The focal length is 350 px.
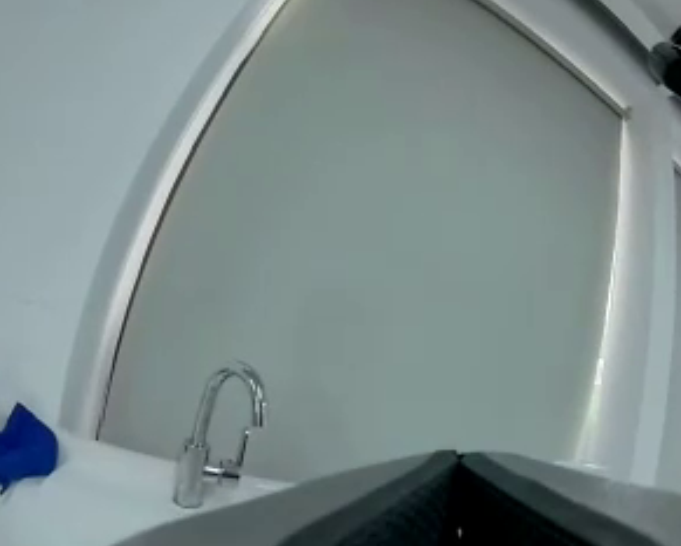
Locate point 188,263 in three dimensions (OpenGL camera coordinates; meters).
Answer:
(-0.352, 0.022, -0.840)

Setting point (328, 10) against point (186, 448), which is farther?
point (328, 10)

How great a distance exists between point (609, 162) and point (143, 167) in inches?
69.18

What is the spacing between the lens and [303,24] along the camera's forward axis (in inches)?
39.27

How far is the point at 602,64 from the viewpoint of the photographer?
48.73 inches

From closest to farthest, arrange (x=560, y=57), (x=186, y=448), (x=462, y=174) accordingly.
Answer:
(x=186, y=448) < (x=462, y=174) < (x=560, y=57)

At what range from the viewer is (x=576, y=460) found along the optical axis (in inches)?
40.34

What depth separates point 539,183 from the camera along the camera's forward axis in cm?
113.7

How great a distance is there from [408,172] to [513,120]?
53.2cm

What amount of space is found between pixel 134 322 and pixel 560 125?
5.249 ft

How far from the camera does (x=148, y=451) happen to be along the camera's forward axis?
0.753 m

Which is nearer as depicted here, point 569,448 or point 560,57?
point 569,448

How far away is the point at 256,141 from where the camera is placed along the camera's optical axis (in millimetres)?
916

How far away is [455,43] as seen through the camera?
1.134 metres

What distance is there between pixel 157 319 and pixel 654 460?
1718 millimetres

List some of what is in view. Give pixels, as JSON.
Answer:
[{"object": "faucet", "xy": [214, 432]}]

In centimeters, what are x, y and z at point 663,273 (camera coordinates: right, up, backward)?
(132.1, 0.9, -106.1)

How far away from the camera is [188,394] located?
796 mm
